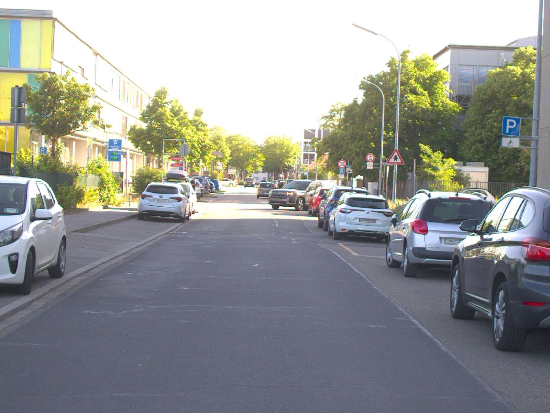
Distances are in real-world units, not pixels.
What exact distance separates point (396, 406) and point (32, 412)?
2569 mm

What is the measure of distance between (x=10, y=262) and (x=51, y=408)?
658 centimetres

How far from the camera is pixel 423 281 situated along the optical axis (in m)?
19.9

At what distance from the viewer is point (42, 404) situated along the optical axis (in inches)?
326

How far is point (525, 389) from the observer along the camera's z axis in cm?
953

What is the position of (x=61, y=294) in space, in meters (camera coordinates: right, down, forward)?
(-2.86, 1.16, 15.75)

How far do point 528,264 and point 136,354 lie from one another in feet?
12.1

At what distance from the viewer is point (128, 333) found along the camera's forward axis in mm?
11978

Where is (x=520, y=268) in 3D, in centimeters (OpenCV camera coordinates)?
(226, 57, 1089)

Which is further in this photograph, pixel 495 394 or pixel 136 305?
pixel 136 305

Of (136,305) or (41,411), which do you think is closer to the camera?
(41,411)

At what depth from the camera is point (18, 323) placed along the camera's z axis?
12790mm

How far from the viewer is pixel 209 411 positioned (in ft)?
26.5

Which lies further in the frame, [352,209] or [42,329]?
[352,209]

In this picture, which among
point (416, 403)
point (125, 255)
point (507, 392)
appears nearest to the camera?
point (416, 403)

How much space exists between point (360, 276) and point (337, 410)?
12.0 meters

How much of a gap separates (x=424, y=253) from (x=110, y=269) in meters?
5.31

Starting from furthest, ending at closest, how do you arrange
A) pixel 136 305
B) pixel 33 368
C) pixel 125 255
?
pixel 125 255
pixel 136 305
pixel 33 368

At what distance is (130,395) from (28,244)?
254 inches

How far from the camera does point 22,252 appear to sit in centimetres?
1460

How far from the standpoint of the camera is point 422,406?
8.56 metres

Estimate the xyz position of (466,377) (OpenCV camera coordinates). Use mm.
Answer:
(1605, 1427, 9904)

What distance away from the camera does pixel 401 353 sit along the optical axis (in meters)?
11.1
